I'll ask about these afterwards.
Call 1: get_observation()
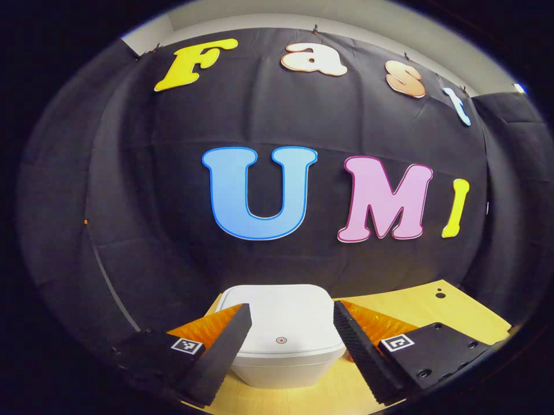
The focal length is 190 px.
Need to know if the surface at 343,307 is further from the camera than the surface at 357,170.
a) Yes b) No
b
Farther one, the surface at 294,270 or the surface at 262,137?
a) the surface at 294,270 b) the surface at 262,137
a
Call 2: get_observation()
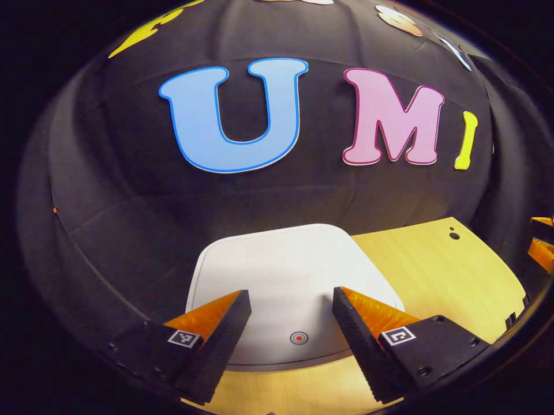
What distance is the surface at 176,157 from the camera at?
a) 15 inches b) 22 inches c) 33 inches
a
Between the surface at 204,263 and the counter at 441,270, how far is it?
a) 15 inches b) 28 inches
b
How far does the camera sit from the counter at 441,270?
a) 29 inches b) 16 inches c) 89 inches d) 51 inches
b
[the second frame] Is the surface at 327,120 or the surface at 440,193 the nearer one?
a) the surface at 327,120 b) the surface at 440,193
a
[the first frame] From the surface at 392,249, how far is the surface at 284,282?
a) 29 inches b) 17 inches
b
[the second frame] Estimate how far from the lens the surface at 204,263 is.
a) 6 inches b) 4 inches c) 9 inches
c
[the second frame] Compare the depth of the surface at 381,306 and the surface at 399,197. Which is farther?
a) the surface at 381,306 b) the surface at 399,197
b
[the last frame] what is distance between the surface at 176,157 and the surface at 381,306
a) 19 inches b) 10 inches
a
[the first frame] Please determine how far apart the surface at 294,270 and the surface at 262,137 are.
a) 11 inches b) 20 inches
b
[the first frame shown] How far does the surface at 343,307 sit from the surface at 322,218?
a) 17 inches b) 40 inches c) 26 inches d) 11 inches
a
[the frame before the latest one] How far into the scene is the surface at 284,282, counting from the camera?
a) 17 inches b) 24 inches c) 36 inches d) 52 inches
b
